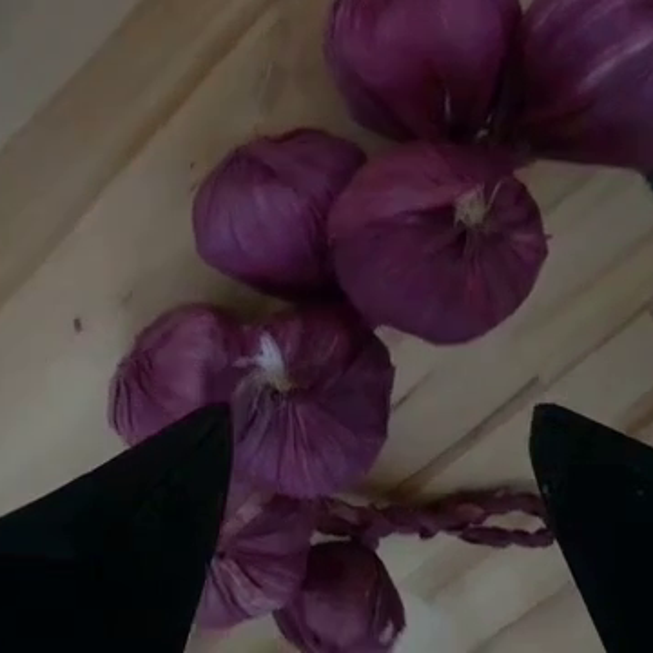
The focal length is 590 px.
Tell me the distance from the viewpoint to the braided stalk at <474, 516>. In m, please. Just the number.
0.265
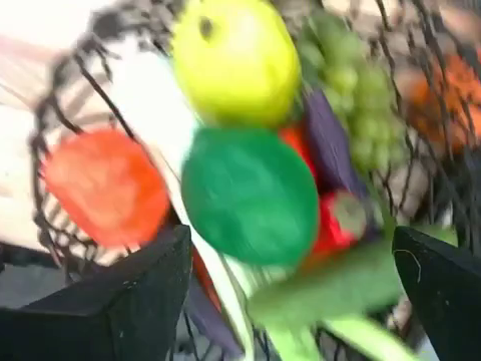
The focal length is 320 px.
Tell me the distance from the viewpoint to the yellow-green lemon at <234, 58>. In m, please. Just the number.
0.154
